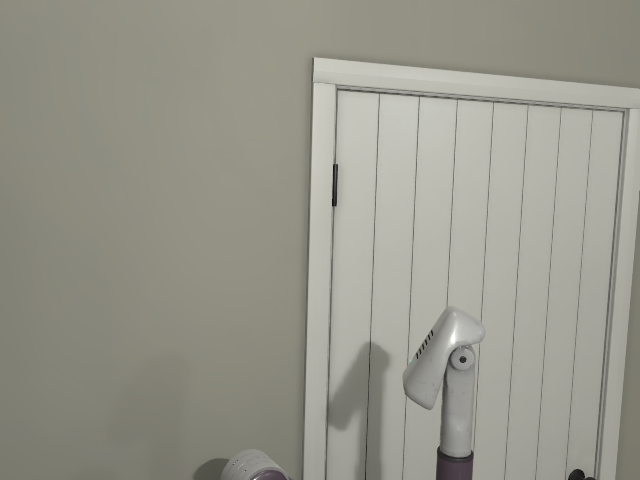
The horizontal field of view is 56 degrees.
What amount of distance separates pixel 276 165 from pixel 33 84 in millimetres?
470

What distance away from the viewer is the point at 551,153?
4.838ft

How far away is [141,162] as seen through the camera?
115.4 cm

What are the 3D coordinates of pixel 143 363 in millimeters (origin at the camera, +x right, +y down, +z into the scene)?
(-350, 245, 1198)

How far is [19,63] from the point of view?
1066 mm

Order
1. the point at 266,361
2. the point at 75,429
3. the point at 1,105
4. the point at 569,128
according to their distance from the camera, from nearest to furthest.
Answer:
the point at 1,105
the point at 75,429
the point at 266,361
the point at 569,128

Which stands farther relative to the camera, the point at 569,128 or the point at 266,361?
the point at 569,128

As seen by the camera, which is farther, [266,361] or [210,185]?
[266,361]

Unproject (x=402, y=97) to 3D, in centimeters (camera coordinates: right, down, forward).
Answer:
(18.1, -31.3, 132.4)

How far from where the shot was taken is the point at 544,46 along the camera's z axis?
1.431 metres

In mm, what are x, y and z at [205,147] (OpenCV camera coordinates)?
(-226, -183, 1191)

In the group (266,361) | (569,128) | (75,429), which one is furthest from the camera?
(569,128)

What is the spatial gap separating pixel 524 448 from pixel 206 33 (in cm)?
125.4

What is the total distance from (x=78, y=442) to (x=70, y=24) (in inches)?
30.95

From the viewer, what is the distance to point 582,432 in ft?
5.280

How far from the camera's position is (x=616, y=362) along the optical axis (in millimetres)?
1602

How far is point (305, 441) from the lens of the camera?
1.321 meters

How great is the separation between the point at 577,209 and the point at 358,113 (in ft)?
2.099

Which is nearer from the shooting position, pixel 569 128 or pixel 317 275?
pixel 317 275

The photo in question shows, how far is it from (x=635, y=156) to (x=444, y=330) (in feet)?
3.324

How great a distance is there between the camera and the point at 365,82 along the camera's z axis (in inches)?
50.27

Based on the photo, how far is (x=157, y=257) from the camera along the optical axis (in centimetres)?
118.4

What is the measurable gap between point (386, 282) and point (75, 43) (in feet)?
2.599
